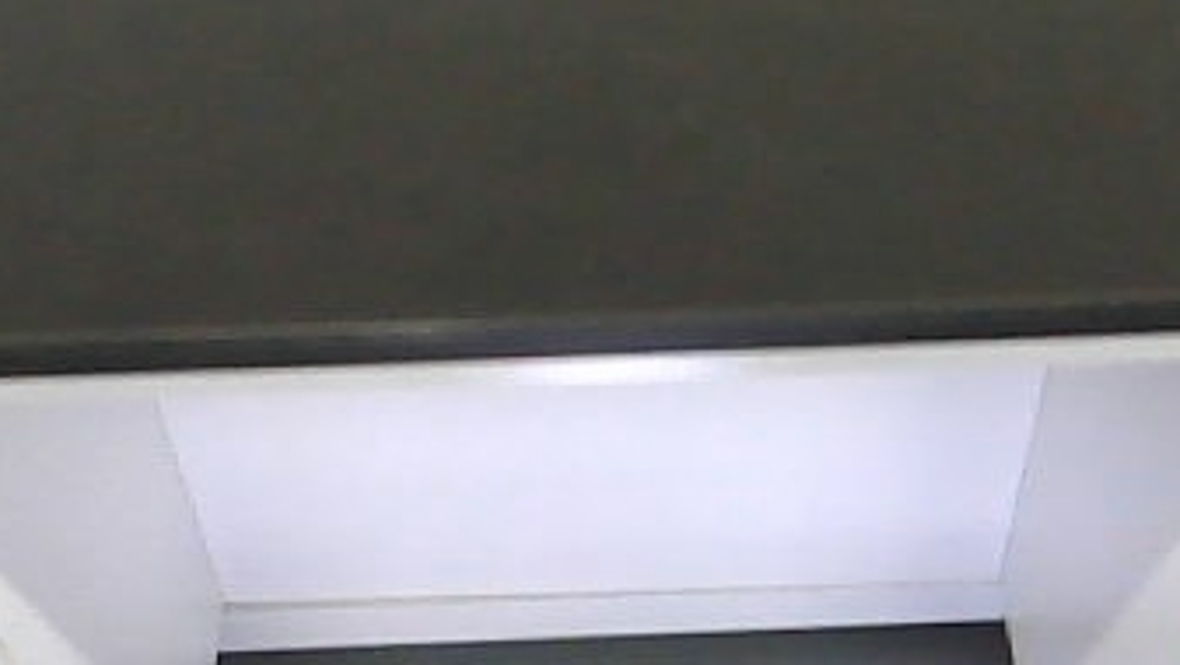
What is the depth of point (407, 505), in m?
1.407
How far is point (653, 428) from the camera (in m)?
1.352
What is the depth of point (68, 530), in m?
1.084
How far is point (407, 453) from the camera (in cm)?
135.6
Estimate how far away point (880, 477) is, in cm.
140.2
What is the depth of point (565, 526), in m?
1.446
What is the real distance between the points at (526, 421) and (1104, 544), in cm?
45.3
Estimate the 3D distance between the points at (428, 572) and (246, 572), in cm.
15.4
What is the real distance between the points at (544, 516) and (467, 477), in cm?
8.1
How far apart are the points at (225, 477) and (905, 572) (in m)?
0.575
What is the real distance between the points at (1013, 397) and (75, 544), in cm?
69.3
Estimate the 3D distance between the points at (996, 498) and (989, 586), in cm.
11.5
